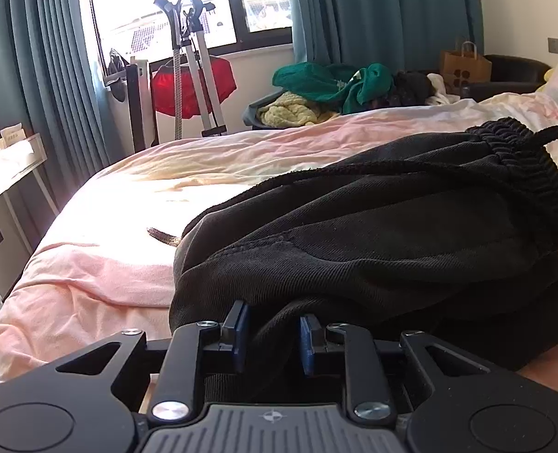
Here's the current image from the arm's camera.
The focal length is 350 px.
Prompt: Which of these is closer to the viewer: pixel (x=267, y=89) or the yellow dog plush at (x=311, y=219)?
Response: Not visible.

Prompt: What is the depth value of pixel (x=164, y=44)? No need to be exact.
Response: 6 ft.

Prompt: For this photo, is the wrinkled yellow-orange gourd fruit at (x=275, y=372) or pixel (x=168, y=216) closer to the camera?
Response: Not in view.

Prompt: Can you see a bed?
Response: Yes.

